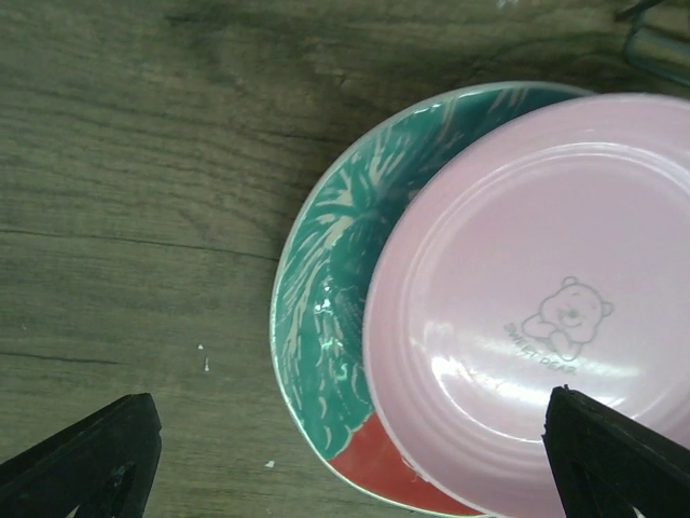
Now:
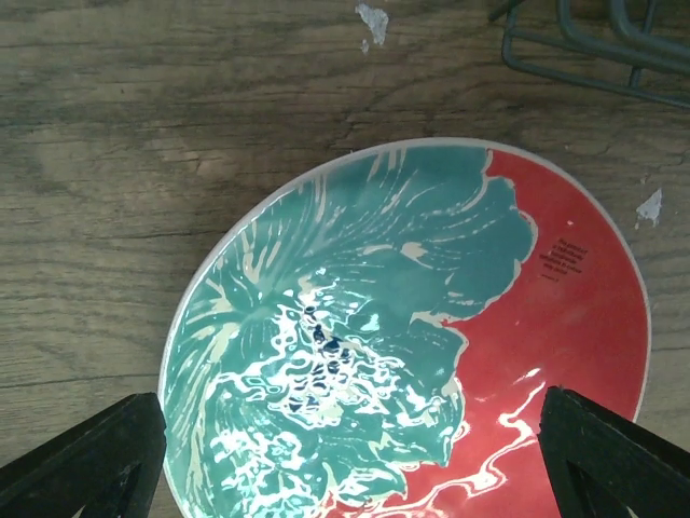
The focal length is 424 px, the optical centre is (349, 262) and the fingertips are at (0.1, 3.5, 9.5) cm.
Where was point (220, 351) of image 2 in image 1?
[333, 239]
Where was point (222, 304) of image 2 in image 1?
[345, 197]
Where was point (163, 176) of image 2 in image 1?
[311, 86]
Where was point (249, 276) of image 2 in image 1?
[372, 178]
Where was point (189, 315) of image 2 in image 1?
[319, 198]
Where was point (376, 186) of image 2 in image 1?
[494, 119]
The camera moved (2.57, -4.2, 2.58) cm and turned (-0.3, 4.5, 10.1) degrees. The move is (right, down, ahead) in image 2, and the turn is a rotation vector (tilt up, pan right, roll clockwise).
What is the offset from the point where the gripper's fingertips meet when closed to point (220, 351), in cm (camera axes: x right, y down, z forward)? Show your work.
Same point in image 1: (333, 239)
Lens distortion: small
Without the rotation = (333, 239) rotated by (0.3, -4.5, -10.1) degrees = (296, 243)
Parallax in y = 243 − 351 = -108 px
Pixels from centre = 243 − 262 = -19 px
Depth = (focal length × move down − pixels from centre × move ahead) / parallax = (424 × (-4.2) − (-19) × 2.58) / (-108) = (-1780.8 − (-49.02)) / (-108) = -1731.78 / (-108) = 16.0 cm
Right of the camera = (x − centre x) × depth / focal length = (220 − 349) × 16.0 / 424 = -4.9 cm
Down from the camera = (y − centre y) × depth / focal length = (351 − 262) × 16.0 / 424 = 3.4 cm
Offset = (right, down, depth) − fingertips = (-4.9, 3.4, 16.0) − (0.1, 3.5, 9.5) = (-5.0, -0.1, 6.5) cm
If I closed now, would that point be between the fingertips? no
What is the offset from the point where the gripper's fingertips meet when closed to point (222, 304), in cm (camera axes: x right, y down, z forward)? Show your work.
Same point in image 1: (345, 197)
Lens distortion: small
Without the rotation = (345, 197) rotated by (0.3, -4.5, -10.1) degrees = (300, 199)
Parallax in y = 199 − 304 = -105 px
Pixels from centre = 199 − 262 = -63 px
Depth = (focal length × move down − pixels from centre × move ahead) / parallax = (424 × (-4.2) − (-63) × 2.58) / (-105) = (-1780.8 − (-162.54)) / (-105) = -1618.26 / (-105) = 15.4 cm
Right of the camera = (x − centre x) × depth / focal length = (222 − 349) × 15.4 / 424 = -4.6 cm
Down from the camera = (y − centre y) × depth / focal length = (304 − 262) × 15.4 / 424 = 1.5 cm
Offset = (right, down, depth) − fingertips = (-4.6, 1.5, 15.4) − (0.1, 3.5, 9.5) = (-4.7, -2.0, 5.9) cm
If I closed now, would that point be between the fingertips? no
